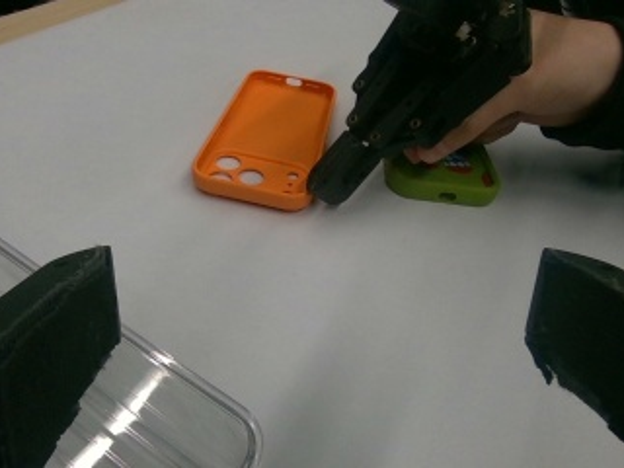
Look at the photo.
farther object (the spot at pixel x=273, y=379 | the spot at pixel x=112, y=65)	spot at pixel x=112, y=65
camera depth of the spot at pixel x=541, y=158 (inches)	13.5
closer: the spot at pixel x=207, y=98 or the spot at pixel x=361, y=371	spot at pixel x=361, y=371
